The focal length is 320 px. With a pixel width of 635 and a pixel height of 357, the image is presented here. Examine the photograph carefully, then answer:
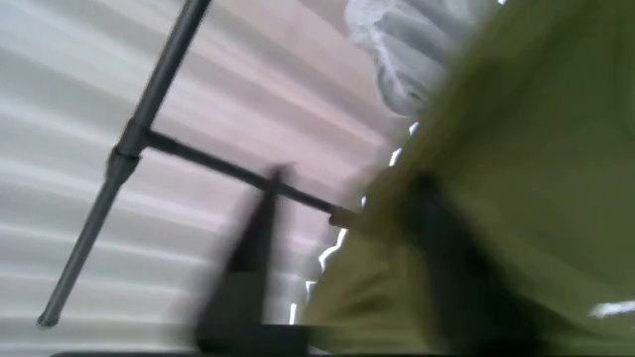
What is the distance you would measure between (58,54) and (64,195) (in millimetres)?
432

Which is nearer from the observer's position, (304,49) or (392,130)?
(304,49)

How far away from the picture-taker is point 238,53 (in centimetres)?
102.6

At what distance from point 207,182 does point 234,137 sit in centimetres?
20.0

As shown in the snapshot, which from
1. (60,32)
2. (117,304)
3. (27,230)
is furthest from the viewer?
(117,304)

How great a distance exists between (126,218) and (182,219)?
0.609 feet

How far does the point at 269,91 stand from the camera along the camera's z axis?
1.134m

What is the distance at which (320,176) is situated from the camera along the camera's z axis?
1.405 metres

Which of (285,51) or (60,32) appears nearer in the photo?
(60,32)

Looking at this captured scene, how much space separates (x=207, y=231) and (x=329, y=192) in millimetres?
550

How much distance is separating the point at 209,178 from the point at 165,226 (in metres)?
0.251

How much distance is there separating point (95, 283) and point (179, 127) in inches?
26.43

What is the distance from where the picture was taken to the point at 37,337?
1177 millimetres

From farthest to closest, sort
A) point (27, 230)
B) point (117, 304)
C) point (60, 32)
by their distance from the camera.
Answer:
1. point (117, 304)
2. point (27, 230)
3. point (60, 32)

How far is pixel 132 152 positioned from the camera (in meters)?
0.397

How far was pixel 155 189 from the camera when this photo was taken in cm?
112.0

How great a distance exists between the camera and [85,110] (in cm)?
91.8

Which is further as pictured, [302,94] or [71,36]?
[302,94]

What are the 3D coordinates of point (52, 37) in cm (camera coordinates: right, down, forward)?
(-66.8, -36.6, 81.3)

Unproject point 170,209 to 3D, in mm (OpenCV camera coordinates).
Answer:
(-527, 110, 1180)

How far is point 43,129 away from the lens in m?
0.898

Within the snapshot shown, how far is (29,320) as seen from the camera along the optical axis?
3.730 ft

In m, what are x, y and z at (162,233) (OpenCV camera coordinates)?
(-0.570, 0.203, 1.207)
